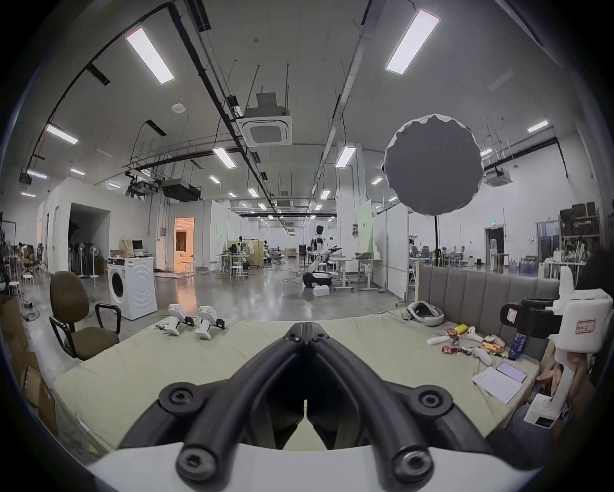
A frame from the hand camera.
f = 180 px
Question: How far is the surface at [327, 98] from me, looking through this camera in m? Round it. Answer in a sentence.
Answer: Measured from the camera, the surface at [327, 98] is 4.1 m away.

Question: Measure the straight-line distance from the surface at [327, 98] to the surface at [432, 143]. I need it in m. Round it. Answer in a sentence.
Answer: The distance of the surface at [327, 98] from the surface at [432, 143] is about 4.7 m.

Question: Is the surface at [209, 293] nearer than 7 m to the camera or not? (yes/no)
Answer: Yes

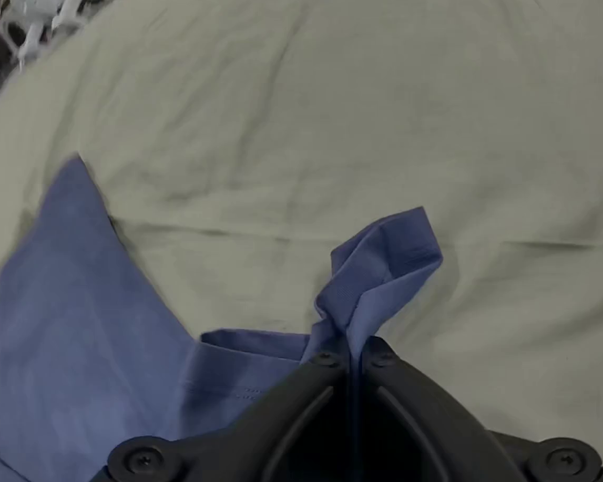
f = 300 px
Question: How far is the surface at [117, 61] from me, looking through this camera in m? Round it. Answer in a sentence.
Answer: Measured from the camera, the surface at [117, 61] is 0.3 m away.

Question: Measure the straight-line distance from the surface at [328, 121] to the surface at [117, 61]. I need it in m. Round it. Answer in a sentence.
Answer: The distance of the surface at [328, 121] from the surface at [117, 61] is about 0.3 m.

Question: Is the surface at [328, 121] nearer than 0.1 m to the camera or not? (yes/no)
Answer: No

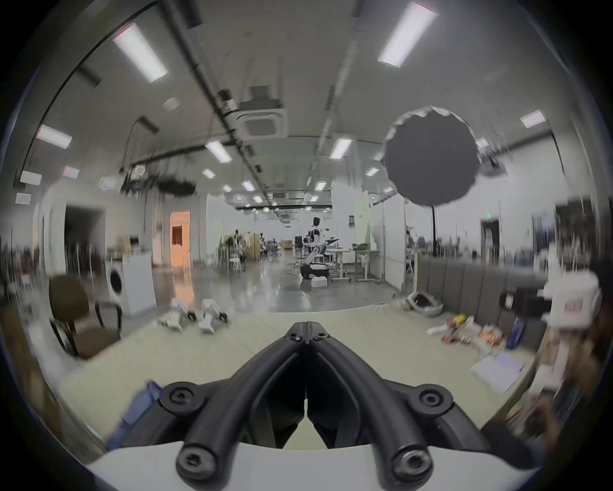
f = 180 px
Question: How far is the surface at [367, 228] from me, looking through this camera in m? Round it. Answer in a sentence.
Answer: Measured from the camera, the surface at [367, 228] is 4.2 m away.

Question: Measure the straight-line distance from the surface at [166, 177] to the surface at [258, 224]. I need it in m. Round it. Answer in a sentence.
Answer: The distance of the surface at [166, 177] from the surface at [258, 224] is about 4.4 m.

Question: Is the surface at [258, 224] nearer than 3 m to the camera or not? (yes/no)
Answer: No

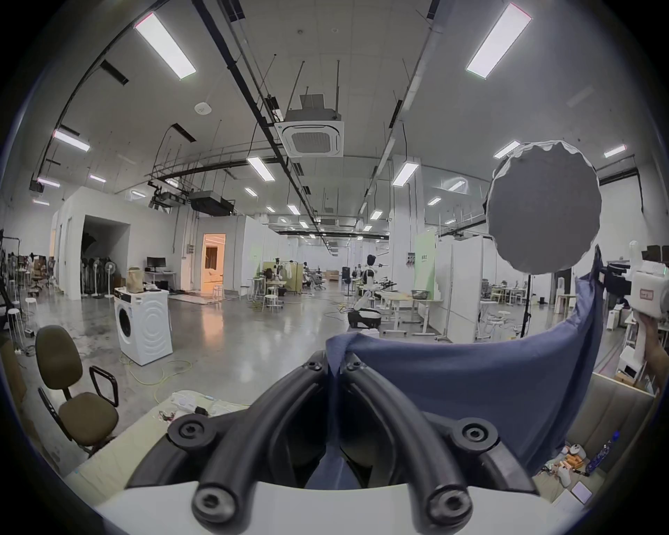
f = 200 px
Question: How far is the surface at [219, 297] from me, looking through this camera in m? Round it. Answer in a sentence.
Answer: Measured from the camera, the surface at [219, 297] is 6.0 m away.

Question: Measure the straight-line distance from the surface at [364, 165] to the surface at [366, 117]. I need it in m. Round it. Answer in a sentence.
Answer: The distance of the surface at [364, 165] from the surface at [366, 117] is about 2.3 m.

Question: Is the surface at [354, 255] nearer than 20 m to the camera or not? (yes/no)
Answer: Yes

